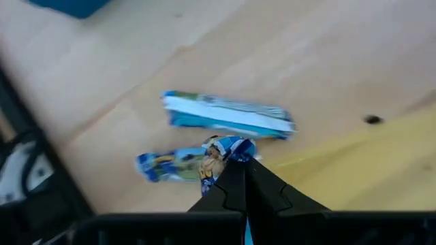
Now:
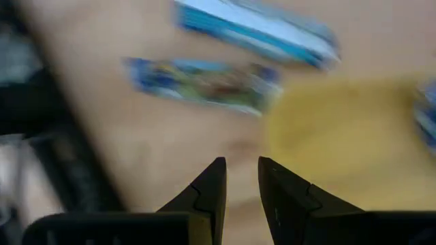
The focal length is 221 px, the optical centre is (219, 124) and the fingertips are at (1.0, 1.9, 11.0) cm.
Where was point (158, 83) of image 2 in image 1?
[164, 170]
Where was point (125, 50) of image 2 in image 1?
[133, 149]
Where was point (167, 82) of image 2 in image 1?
[170, 169]
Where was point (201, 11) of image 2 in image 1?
[193, 114]
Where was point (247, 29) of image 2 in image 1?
[229, 122]
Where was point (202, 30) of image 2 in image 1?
[195, 126]
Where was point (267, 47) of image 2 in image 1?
[244, 132]
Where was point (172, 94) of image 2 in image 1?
[175, 177]
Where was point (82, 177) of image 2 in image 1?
out of view
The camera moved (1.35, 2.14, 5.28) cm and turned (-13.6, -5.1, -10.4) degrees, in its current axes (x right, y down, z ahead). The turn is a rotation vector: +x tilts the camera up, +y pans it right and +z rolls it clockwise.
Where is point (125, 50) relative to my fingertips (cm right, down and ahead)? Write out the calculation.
Same point in image 1: (133, 149)
Lens distortion: small
Without the rotation = (133, 149) rotated by (13.6, 5.1, 10.4) degrees = (156, 83)
Disparity in y = 83 - 50 = 33 px
Pixels from centre = 83 - 124 = -41 px
Depth = (focal length · move down - pixels from centre · move ahead) / disparity = (221 · 2.14 - (-41) · 5.28) / 33 = (472.94 - (-216.48)) / 33 = 689.42 / 33 = 20.9 cm
Right of the camera ≈ -9.0 cm
Down from the camera ≈ -7.1 cm
Offset = (right, down, depth) - fingertips = (-9.0, -7.1, 20.9) - (1.0, 1.9, 11.0) = (-10.0, -9.0, 9.9) cm
Would closing now pinch that exact spot? no
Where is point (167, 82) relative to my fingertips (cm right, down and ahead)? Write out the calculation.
Same point in image 1: (170, 169)
Lens distortion: small
Without the rotation = (170, 169) rotated by (13.6, 5.1, 10.4) degrees = (188, 108)
Disparity in y = 108 - 82 = 26 px
Pixels from centre = 108 - 124 = -16 px
Depth = (focal length · move down - pixels from centre · move ahead) / disparity = (221 · 2.14 - (-16) · 5.28) / 26 = (472.94 - (-84.48)) / 26 = 557.42 / 26 = 21.4 cm
Right of the camera = (x - centre x) · depth / focal length = (167 - 219) · 21.4 / 221 = -5.0 cm
Down from the camera = (y - centre y) · depth / focal length = (82 - 124) · 21.4 / 221 = -4.1 cm
Offset = (right, down, depth) - fingertips = (-5.0, -4.1, 21.4) - (1.0, 1.9, 11.0) = (-6.0, -6.0, 10.4) cm
Would closing now pinch that exact spot? no
